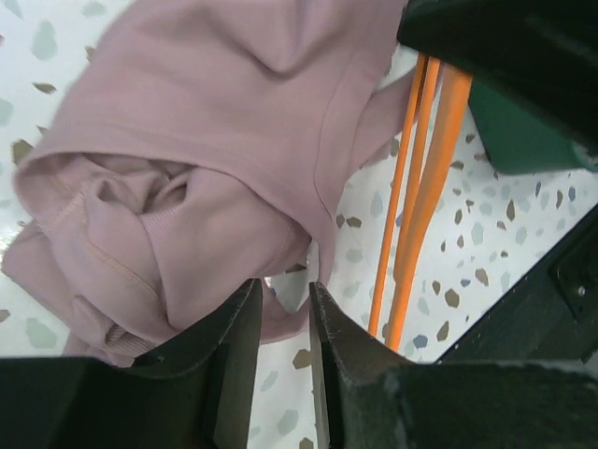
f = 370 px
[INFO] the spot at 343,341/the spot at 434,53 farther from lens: spot at 434,53
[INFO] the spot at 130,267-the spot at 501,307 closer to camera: spot at 130,267
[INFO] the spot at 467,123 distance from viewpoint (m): 0.34
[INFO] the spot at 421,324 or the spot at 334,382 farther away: spot at 421,324
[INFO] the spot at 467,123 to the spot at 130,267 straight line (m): 0.31
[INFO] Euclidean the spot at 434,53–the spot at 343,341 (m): 0.10
